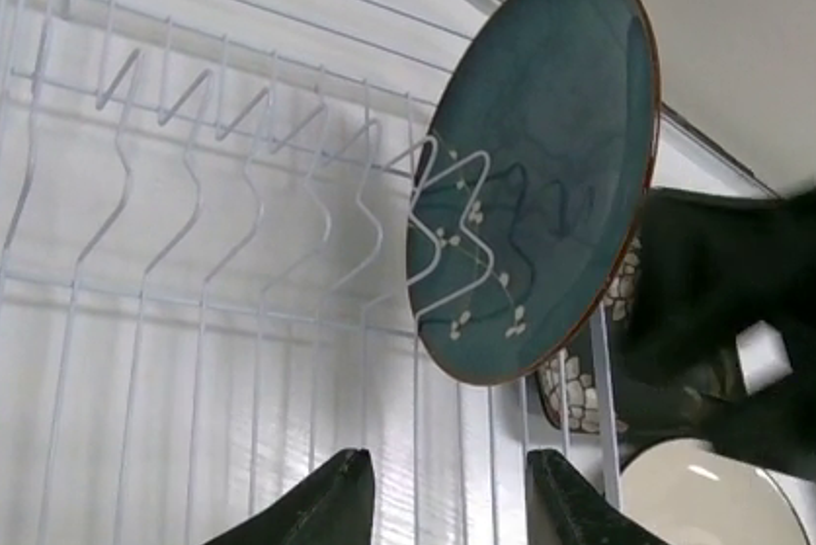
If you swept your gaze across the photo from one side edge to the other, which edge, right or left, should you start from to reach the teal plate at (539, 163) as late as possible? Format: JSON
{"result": "left"}
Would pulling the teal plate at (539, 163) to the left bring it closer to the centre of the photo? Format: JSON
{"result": "yes"}
